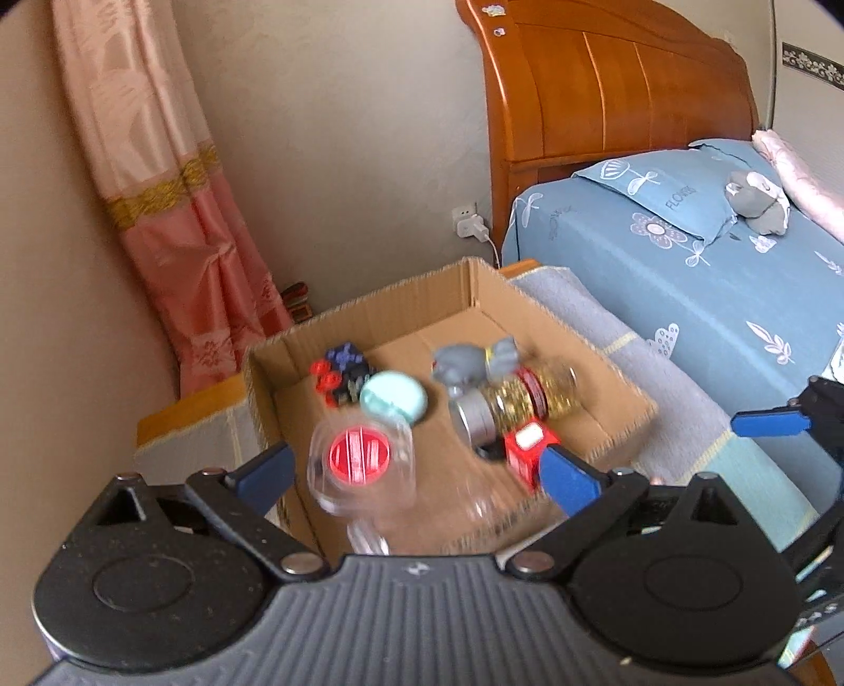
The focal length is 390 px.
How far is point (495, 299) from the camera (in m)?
0.390
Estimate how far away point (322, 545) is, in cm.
25.5
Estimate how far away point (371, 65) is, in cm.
78.5
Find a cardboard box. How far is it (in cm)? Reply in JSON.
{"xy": [458, 303], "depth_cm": 42.5}
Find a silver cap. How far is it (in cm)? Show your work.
Location: (473, 422)
Edges: (462, 396), (483, 445)
Size in pixels = √((483 − 462)² + (445 − 396)²) = 53 px
True size ≈ 3.7 cm
Depth = focal length × true size / size in pixels = 390 × 3.7 / 53 = 27.2 cm
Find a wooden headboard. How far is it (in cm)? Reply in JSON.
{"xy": [587, 82], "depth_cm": 84.3}
